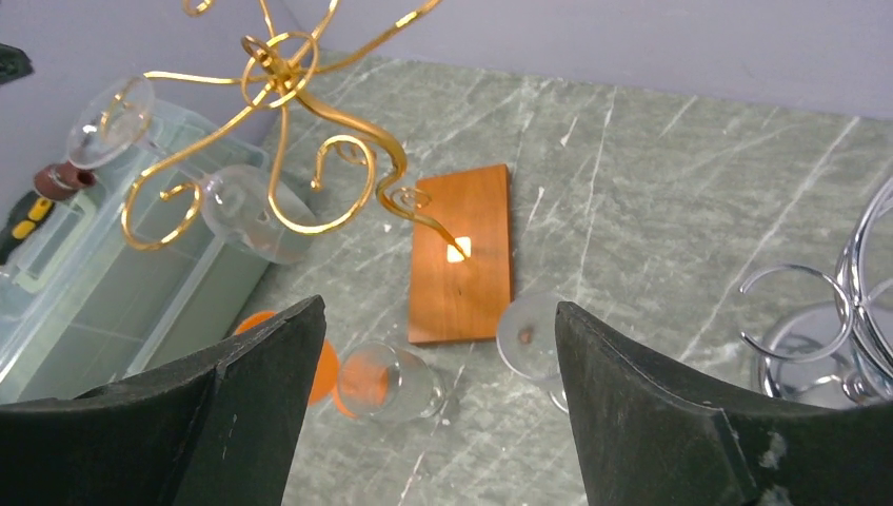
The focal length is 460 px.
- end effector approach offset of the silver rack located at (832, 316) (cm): 12.3
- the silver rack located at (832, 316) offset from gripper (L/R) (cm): right 32.4
